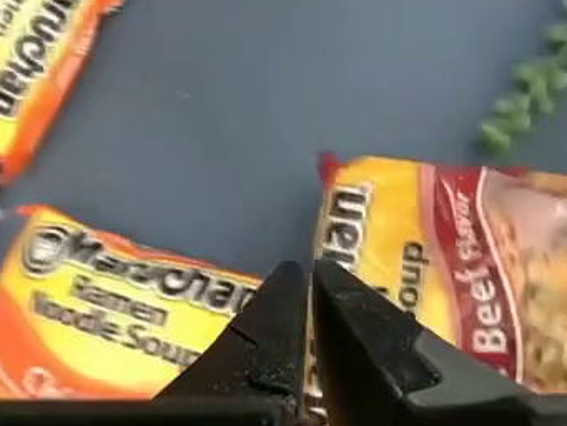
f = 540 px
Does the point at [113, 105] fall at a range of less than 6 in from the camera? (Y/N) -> N
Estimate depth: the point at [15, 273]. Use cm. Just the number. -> 20.2
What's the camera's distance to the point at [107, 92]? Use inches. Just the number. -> 9.6
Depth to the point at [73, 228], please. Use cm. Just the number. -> 20.6
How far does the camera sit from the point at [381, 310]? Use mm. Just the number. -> 84
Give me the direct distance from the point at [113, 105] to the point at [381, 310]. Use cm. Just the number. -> 19.4
